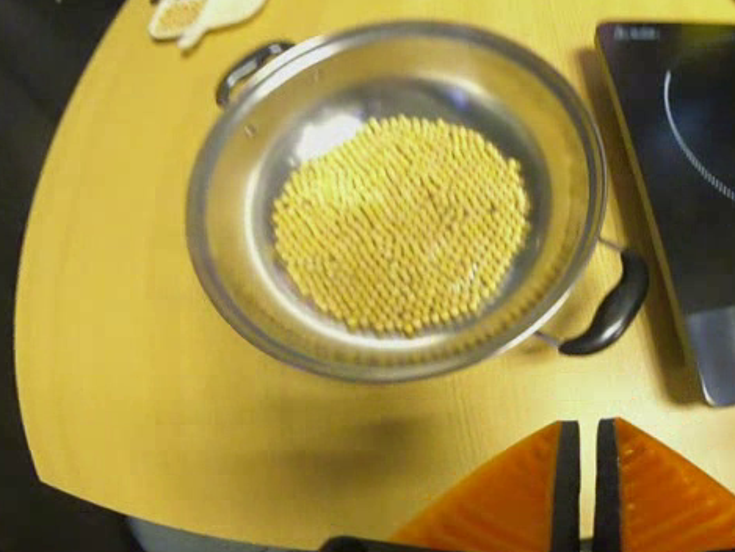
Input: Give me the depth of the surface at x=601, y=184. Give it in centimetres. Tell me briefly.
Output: The camera depth at the surface at x=601, y=184 is 26.6 centimetres.
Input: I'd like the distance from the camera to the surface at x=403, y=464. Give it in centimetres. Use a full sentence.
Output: The surface at x=403, y=464 appears at a camera distance of 30.9 centimetres.
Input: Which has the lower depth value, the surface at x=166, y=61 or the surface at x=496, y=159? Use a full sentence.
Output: Of the surface at x=166, y=61 and the surface at x=496, y=159, nearest the camera position is the surface at x=496, y=159.
